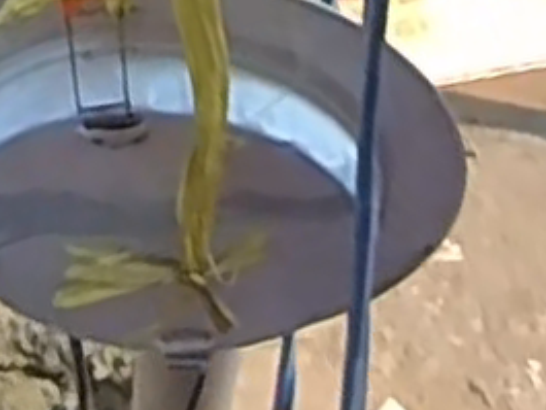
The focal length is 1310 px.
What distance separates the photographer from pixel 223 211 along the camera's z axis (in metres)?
0.368

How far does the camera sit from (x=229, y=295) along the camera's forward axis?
0.426 meters

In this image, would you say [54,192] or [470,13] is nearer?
[54,192]

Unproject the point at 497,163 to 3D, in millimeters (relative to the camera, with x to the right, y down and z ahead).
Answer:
(333, -63, 2014)

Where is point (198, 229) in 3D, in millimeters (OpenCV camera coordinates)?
(-21, 7, 366)

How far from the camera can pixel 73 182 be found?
0.370 meters

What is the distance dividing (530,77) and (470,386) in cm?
61.0

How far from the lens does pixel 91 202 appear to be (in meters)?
0.377

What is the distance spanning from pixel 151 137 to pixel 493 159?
1.709 metres

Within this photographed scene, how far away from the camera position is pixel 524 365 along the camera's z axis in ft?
5.982

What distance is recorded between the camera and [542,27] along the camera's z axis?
223.8cm

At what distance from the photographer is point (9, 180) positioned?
0.368m

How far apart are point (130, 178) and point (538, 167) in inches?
67.19

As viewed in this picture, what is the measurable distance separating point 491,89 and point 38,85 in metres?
1.866

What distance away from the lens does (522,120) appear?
83.22 inches

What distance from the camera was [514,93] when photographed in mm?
2174

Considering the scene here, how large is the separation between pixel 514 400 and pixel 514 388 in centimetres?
1.8

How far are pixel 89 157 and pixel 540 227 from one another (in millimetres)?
1659

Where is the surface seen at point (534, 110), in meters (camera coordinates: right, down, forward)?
(0.411, -0.152, 2.133)
